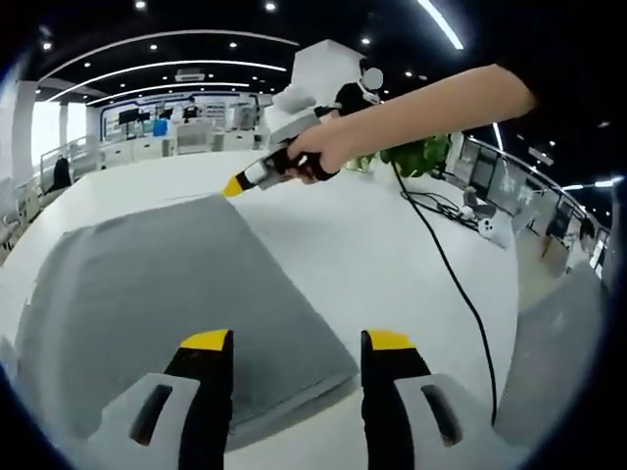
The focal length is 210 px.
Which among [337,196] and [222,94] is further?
[222,94]

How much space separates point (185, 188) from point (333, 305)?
0.42 metres

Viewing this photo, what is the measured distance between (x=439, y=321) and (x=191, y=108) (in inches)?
251.44

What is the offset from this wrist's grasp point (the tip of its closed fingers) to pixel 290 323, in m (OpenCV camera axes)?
(-0.011, 0.024, 0.045)

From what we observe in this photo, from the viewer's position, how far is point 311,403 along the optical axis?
0.11 meters

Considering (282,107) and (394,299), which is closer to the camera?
(394,299)

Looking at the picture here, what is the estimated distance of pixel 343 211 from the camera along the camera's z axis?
41.4 centimetres

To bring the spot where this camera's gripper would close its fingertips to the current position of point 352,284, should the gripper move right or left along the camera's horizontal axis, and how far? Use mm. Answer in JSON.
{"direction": "right", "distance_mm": 54}

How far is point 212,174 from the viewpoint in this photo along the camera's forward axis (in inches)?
20.68

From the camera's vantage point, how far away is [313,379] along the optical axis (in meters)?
0.13

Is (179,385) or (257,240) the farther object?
(257,240)

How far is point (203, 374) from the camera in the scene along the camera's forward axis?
0.06 metres

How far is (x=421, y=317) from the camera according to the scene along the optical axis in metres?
0.19

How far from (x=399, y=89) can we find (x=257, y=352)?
531.6 centimetres

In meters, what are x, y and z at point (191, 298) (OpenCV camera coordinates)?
(-0.109, 0.057, 0.171)

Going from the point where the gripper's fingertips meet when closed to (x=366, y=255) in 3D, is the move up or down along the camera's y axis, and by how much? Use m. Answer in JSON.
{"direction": "up", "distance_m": 0.027}

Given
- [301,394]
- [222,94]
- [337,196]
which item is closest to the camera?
[301,394]

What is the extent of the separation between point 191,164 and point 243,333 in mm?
703

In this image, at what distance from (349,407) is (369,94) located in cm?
183.3

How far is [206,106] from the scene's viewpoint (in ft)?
14.71

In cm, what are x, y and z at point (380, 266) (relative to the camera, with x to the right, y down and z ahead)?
(9.9, 3.8, 26.2)

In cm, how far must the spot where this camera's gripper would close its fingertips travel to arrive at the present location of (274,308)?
6.4

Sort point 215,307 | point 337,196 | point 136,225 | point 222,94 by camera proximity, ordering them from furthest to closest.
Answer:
point 222,94
point 337,196
point 136,225
point 215,307

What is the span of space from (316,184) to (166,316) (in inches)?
19.07

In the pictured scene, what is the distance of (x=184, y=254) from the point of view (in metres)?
0.22

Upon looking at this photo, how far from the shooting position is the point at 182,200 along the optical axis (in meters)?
0.36

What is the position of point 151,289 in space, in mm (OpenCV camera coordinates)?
(-159, 52, 165)
